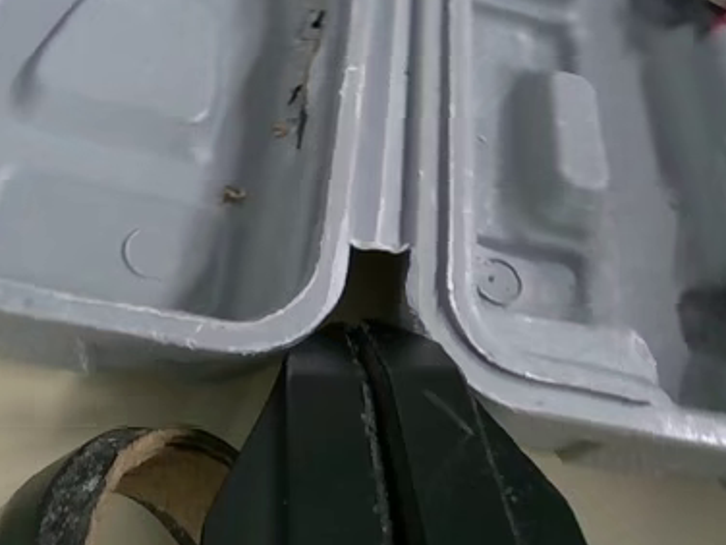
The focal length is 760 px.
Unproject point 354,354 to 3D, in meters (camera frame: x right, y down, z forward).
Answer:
(-0.001, 0.009, 0.082)

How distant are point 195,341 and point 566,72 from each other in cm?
9.2

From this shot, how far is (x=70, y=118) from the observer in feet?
0.360

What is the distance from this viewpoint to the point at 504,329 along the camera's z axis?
0.089 meters

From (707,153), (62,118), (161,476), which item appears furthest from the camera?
(707,153)

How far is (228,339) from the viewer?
0.080 meters

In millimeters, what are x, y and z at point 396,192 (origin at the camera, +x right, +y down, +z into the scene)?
(4, -10, 94)

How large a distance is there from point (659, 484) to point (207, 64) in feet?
0.297

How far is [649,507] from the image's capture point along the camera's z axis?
103mm

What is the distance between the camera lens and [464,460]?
65 mm

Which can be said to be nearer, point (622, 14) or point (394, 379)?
point (394, 379)

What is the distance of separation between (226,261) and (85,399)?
26 mm

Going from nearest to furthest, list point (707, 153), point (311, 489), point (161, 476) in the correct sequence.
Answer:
point (311, 489) < point (161, 476) < point (707, 153)

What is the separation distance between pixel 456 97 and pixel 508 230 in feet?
0.076

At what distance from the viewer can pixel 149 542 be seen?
87mm

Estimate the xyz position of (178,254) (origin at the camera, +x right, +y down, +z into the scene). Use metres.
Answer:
(-0.025, -0.003, 0.103)

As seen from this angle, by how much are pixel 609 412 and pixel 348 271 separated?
3.5cm

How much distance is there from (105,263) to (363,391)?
43 mm

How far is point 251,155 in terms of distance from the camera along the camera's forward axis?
11.2 cm

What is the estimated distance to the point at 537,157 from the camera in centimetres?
12.3

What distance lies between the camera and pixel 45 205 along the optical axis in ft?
0.338

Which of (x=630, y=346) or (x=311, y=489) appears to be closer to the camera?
(x=311, y=489)

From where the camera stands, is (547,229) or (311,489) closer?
(311,489)
